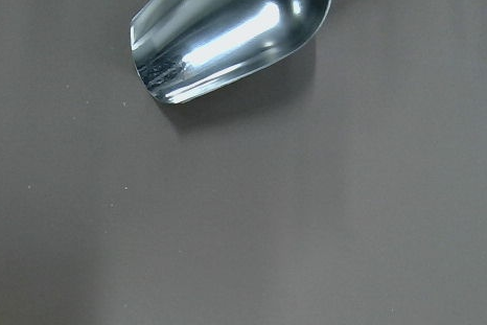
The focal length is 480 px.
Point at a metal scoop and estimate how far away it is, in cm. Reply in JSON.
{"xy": [202, 35], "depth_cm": 34.3}
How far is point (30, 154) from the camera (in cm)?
35.7
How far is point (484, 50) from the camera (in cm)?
37.2
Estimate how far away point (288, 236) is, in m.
0.36
